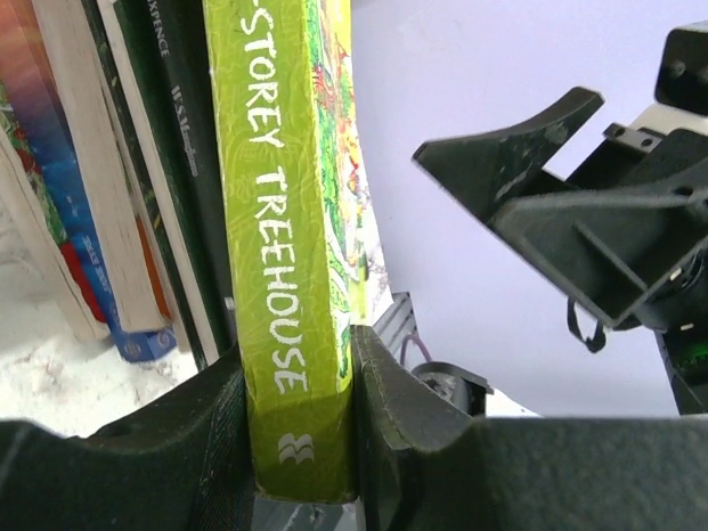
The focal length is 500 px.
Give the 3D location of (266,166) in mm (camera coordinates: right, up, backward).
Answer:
(-18, 20, -99)

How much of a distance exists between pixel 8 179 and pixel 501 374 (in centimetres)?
71.3

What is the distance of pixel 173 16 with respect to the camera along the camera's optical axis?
17.0 cm

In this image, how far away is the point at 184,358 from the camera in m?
0.33

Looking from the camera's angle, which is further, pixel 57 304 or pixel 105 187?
pixel 57 304

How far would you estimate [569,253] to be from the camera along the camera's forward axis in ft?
0.72

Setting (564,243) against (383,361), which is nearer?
(383,361)

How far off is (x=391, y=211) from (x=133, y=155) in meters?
0.60

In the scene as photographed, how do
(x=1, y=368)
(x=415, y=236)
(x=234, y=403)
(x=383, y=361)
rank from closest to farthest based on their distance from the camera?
(x=234, y=403), (x=383, y=361), (x=1, y=368), (x=415, y=236)

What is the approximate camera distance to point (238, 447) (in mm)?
83

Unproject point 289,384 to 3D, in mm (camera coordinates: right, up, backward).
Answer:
(-13, -24, -101)

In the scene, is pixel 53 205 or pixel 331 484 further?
pixel 53 205

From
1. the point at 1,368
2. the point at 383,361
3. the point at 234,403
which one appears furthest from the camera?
the point at 1,368

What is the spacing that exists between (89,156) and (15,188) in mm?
40

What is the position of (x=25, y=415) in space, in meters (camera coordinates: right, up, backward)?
(-0.155, -0.071, -0.224)

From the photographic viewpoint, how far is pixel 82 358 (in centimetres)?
25.5

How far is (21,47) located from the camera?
20.7cm

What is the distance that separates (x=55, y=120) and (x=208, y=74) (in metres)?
0.09

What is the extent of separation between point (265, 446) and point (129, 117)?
136mm

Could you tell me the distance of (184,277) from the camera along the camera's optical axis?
0.631ft

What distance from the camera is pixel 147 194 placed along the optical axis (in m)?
0.18

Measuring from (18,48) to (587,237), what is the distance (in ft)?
0.85

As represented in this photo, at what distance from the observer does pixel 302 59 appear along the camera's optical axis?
0.10 metres
